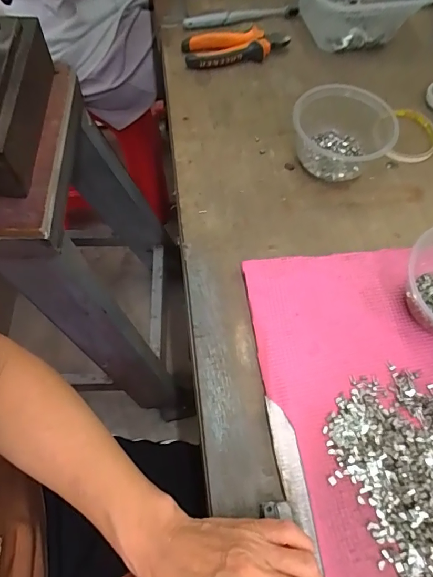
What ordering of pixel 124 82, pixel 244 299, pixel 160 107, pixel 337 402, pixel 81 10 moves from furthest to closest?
1. pixel 160 107
2. pixel 124 82
3. pixel 81 10
4. pixel 244 299
5. pixel 337 402

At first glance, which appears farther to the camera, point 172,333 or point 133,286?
point 133,286

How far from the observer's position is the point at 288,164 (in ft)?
1.666

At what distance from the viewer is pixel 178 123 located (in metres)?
0.535

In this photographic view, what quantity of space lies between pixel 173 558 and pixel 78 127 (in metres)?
0.671

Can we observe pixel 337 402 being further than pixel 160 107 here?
No

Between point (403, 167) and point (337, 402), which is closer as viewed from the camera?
point (337, 402)

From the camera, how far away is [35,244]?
520mm

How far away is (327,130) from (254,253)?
0.197 metres

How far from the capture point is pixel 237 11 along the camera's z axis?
62.8 centimetres

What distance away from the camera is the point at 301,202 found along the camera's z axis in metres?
0.487

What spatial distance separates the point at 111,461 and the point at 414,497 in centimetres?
24.3

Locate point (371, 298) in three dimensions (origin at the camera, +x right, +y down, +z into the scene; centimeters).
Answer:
(15.6, 1.0, 41.7)

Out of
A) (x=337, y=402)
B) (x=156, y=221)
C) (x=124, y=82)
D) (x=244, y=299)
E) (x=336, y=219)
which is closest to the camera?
(x=337, y=402)

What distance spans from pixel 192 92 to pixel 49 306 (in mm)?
377

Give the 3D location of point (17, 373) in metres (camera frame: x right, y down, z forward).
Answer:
(-0.167, 0.071, 0.349)

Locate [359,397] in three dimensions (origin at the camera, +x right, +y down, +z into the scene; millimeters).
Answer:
(128, 97, 371)

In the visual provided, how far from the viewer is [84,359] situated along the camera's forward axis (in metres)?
0.872

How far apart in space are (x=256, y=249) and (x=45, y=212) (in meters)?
0.262

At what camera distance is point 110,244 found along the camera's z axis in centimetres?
111.6

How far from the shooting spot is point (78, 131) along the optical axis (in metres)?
0.733

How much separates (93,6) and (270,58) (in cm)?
38.1

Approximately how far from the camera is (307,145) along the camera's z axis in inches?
20.01
